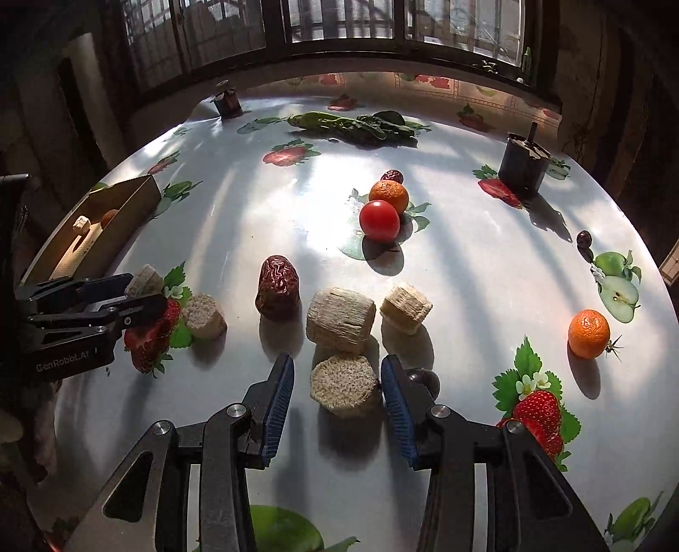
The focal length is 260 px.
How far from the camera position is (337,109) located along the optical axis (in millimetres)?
417

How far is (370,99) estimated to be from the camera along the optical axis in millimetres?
427

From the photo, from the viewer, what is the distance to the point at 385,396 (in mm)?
106

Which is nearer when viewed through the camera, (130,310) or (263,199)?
(130,310)

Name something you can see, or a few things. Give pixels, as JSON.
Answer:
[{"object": "dark plum", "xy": [422, 378]}]

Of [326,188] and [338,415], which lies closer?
[338,415]

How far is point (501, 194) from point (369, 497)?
298 millimetres

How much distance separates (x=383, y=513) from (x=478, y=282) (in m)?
0.155

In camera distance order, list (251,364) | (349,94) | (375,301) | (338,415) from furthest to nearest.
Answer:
(349,94)
(375,301)
(251,364)
(338,415)

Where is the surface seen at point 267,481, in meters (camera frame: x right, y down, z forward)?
(-0.034, 0.094, 0.102)

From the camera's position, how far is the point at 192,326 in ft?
0.455

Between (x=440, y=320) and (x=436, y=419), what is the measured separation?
0.087 metres

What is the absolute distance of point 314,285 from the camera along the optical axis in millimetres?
170

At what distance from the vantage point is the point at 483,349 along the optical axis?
0.135 meters

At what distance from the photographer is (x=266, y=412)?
0.077m

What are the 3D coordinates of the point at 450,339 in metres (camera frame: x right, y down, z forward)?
(0.068, 0.027, 0.142)

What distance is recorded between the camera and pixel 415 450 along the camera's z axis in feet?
0.213

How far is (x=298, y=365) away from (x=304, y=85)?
0.611 metres
